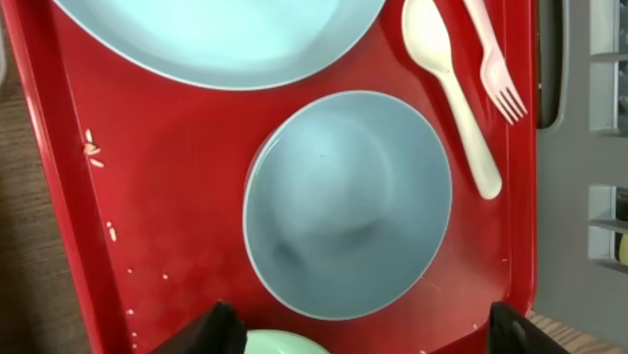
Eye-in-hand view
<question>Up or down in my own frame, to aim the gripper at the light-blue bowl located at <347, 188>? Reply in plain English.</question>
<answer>It's down.</answer>
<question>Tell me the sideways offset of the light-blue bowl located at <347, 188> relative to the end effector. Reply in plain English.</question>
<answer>Around 0.4 in left.</answer>
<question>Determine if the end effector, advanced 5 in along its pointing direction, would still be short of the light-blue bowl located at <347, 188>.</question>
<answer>yes</answer>
